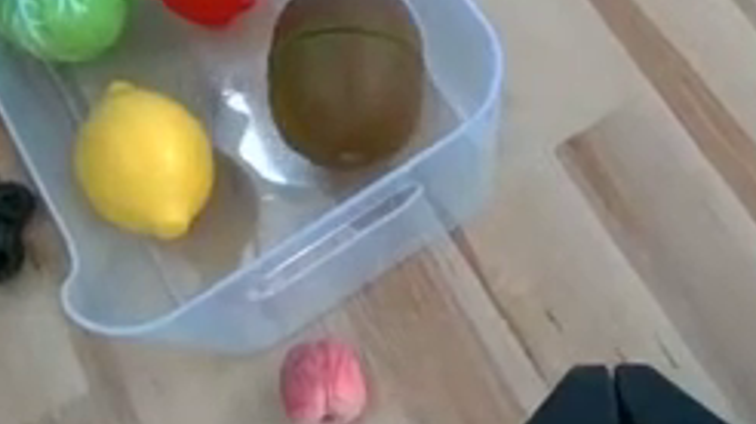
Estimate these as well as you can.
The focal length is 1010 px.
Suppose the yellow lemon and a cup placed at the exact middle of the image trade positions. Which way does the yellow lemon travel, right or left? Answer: Right
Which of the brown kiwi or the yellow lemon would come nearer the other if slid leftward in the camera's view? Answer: The brown kiwi
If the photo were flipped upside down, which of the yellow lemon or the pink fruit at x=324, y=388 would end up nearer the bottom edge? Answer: The yellow lemon
